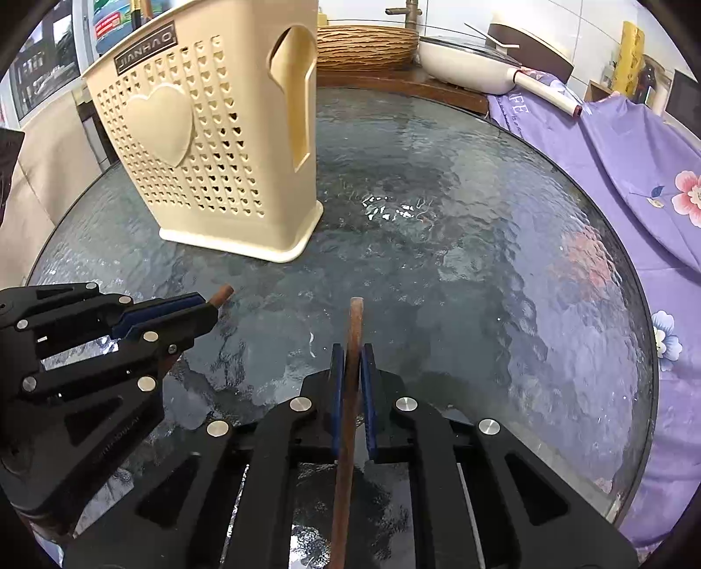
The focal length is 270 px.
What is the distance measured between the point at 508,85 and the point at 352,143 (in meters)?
0.533

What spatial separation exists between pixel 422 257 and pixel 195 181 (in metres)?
0.148

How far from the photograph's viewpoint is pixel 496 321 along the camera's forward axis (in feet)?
0.478

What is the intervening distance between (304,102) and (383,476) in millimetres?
189

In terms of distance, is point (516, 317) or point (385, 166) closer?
point (516, 317)

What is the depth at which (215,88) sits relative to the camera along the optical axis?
3.08 inches

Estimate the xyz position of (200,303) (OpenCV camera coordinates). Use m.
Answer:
(-0.081, 0.011, 0.131)

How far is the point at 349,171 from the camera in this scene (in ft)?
0.769

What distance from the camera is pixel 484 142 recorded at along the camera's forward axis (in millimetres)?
302

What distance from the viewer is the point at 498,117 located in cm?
47.5

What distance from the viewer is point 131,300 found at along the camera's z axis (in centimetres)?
10.1

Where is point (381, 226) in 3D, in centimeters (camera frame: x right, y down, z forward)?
(2.3, -4.0, 19.0)

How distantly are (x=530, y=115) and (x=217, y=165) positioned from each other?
2.233ft

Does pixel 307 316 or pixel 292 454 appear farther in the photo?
pixel 307 316

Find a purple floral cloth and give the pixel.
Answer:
(614, 153)

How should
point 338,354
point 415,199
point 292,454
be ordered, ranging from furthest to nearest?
point 415,199
point 338,354
point 292,454

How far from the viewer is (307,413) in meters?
0.074

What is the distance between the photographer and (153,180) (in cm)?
13.4
